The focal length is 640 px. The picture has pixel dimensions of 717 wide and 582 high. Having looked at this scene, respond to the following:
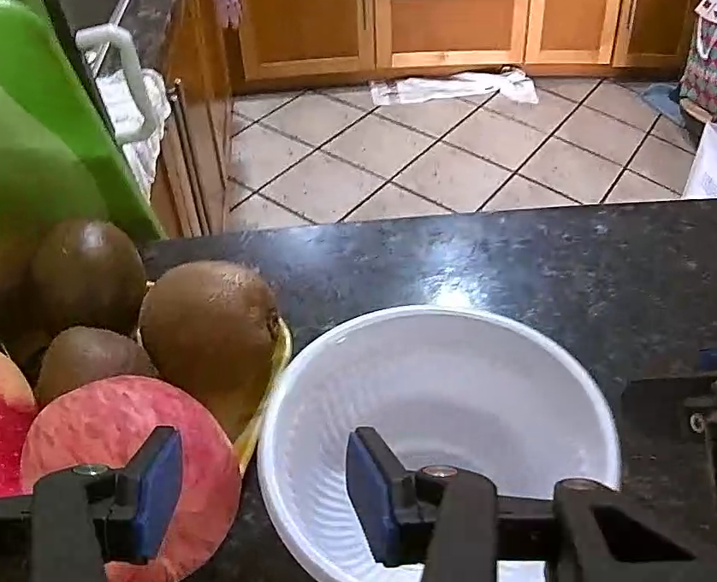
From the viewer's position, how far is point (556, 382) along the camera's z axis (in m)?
0.23

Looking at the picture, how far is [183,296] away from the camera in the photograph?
272mm

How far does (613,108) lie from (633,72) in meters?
0.32

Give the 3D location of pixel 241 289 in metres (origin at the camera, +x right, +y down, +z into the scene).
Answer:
(-0.051, -0.001, 0.278)

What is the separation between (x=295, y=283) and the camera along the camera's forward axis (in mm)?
352

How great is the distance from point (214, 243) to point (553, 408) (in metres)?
0.22

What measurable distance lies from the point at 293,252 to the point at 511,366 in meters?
0.16

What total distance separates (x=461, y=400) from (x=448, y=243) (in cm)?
14.0

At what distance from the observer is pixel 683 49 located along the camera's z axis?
94.56 inches

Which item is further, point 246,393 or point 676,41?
point 676,41

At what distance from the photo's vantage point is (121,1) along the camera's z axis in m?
1.07

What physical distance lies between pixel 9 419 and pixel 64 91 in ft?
0.63

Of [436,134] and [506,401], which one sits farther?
[436,134]

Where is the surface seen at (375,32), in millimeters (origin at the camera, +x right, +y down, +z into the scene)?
(84, -982, 2307)

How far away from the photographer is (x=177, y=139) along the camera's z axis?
1.10m

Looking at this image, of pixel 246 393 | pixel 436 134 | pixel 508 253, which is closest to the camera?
pixel 246 393

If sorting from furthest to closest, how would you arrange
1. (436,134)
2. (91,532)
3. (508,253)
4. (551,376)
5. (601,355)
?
(436,134) > (508,253) > (601,355) > (551,376) > (91,532)

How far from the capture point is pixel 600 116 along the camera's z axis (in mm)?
2331

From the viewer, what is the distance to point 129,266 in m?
0.30

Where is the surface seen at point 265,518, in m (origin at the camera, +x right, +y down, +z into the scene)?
(-0.038, 0.098, 0.260)

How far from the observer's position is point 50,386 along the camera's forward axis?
21.7 centimetres

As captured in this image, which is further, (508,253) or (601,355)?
(508,253)

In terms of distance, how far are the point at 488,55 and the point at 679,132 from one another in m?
0.83
